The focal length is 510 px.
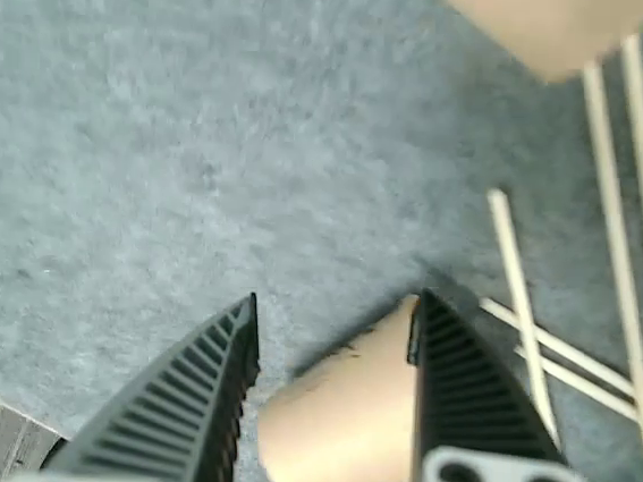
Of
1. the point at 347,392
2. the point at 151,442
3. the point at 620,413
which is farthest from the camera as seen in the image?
the point at 620,413

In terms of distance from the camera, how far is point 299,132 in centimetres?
22.8

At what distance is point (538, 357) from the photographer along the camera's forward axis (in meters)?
0.24

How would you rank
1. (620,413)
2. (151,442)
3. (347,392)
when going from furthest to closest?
(620,413)
(347,392)
(151,442)

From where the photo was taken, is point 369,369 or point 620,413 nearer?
point 369,369

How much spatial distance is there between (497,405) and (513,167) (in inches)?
6.17

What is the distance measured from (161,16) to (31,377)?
0.19 metres

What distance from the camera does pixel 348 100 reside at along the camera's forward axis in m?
0.22

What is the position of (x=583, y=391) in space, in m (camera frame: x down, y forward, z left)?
(0.072, 0.245, -0.124)

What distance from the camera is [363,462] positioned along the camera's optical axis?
20.6cm

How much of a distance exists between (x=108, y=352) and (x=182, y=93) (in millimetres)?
134

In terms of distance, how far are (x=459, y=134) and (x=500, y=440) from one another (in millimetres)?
164

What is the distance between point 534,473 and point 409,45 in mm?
184

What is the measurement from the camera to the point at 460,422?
0.09 meters

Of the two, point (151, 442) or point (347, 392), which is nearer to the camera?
point (151, 442)

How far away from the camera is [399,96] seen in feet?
0.73

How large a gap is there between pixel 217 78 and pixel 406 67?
3.23 inches

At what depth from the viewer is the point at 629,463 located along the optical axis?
0.25 metres

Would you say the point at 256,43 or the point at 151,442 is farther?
the point at 256,43

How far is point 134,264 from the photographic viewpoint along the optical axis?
0.25m

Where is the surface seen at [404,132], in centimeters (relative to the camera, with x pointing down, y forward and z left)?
(-4.7, 22.6, -3.6)

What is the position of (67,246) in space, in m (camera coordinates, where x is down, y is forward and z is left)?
(0.003, 0.247, 0.123)

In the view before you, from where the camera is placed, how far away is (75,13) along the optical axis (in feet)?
0.74
